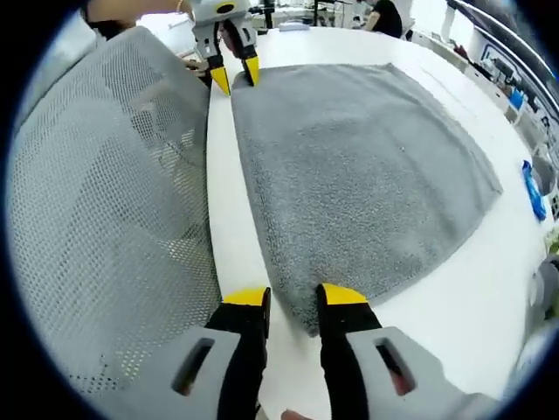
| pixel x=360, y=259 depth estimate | 0.127 metres |
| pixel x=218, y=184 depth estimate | 0.162 metres |
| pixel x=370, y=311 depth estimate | 0.073 metres |
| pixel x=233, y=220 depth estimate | 0.146 metres |
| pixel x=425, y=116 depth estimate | 0.204 metres |
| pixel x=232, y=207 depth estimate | 0.151 metres |
